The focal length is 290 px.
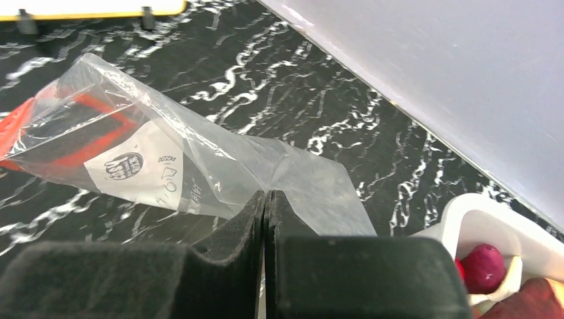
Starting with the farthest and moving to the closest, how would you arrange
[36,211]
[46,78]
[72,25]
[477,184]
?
[477,184] → [72,25] → [46,78] → [36,211]

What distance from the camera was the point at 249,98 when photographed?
0.442 meters

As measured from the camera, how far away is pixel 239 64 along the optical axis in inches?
18.27

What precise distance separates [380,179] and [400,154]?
0.210 feet

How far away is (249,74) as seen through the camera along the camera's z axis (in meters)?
0.461

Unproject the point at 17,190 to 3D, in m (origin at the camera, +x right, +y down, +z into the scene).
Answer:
(-0.294, 0.031, 0.316)

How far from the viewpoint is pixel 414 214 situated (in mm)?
436

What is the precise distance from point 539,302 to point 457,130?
0.295 meters

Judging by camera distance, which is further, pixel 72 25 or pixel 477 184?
pixel 477 184

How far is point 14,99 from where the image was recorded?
35.3 cm

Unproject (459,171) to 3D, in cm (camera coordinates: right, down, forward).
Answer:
(30.6, 1.6, 49.3)

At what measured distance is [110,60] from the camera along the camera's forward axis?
407 millimetres

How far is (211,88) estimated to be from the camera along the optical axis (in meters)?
0.432

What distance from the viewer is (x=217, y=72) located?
1.466 ft

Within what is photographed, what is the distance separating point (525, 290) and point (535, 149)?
0.810ft

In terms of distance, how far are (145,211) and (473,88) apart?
19.56 inches

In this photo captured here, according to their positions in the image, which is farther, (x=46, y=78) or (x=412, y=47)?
(x=412, y=47)
